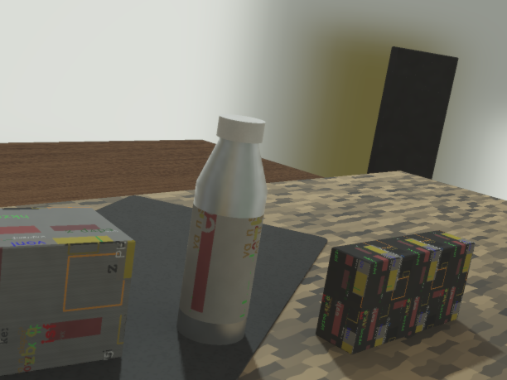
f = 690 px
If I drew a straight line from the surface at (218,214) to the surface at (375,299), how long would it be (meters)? Around 0.13m
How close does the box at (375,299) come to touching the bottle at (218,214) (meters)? Around 0.05m
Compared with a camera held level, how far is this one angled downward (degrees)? Around 13 degrees
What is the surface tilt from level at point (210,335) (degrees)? Around 90 degrees
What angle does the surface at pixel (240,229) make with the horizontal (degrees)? Around 90 degrees
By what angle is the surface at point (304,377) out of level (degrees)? Around 0 degrees
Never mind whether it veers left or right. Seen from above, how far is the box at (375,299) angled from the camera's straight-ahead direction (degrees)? Around 45 degrees
